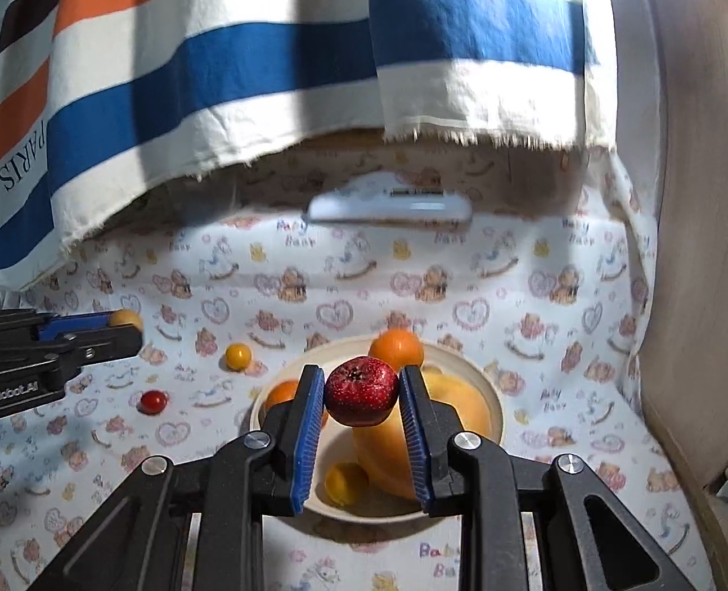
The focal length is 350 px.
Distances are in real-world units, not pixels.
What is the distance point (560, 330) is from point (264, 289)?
0.951ft

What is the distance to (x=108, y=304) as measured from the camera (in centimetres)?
36.5

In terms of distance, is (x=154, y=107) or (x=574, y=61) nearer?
(x=574, y=61)

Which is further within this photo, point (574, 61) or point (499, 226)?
point (499, 226)

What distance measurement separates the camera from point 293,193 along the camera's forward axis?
0.376 metres

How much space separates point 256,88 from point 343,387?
22.3 centimetres

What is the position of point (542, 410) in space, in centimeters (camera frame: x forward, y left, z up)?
(29.9, -17.8, -11.5)

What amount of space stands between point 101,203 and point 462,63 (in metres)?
0.292

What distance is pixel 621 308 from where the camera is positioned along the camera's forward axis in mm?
291

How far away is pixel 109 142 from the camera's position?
0.696ft

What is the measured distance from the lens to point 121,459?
8.69 inches

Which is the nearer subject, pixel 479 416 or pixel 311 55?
pixel 479 416

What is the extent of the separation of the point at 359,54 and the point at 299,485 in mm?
328

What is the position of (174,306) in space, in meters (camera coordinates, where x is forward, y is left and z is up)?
(0.354, 0.217, -0.014)

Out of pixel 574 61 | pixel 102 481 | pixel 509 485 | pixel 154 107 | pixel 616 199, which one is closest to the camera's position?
pixel 509 485

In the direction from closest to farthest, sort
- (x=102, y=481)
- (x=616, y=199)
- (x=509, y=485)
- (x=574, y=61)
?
(x=509, y=485) < (x=574, y=61) < (x=102, y=481) < (x=616, y=199)

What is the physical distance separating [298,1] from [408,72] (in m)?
0.134

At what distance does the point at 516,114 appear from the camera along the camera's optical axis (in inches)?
7.36

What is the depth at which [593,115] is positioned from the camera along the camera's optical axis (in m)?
0.175

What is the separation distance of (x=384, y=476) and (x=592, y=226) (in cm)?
28.1

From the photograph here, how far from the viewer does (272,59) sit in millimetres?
217

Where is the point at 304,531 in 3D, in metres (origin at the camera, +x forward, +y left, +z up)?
(0.184, 0.038, -0.154)

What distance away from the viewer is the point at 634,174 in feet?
0.835
